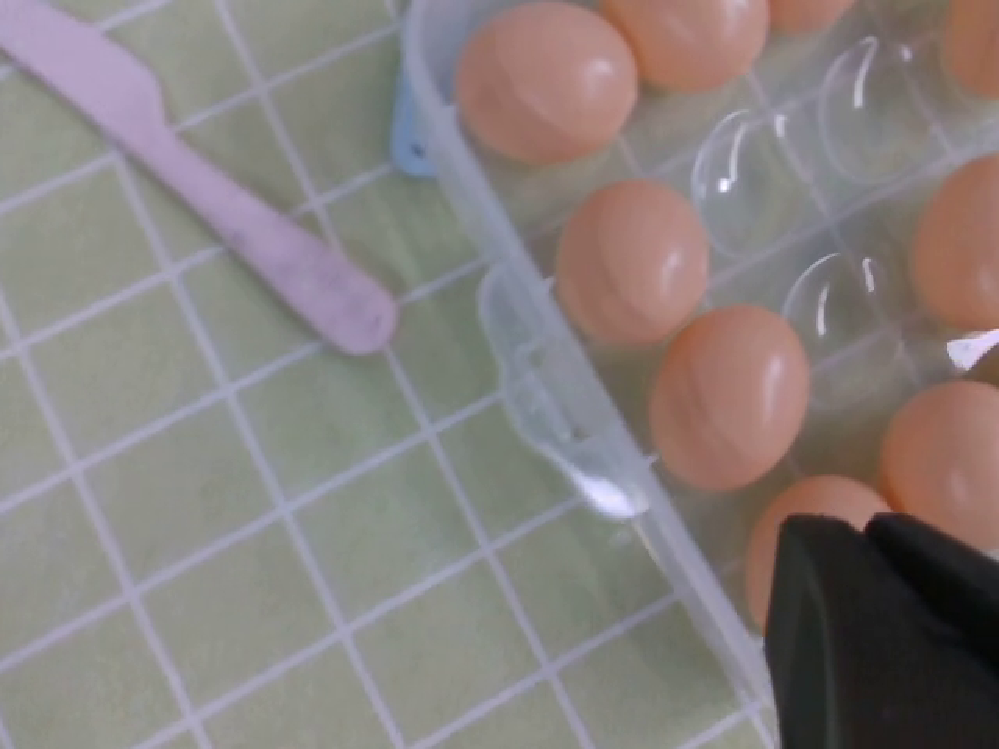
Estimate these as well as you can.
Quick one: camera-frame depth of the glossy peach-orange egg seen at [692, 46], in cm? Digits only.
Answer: 26.8
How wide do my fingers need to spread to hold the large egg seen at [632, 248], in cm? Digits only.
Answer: 4.1
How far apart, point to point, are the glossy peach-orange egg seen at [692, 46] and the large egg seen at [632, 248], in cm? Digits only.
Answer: 6.3
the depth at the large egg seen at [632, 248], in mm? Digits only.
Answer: 254
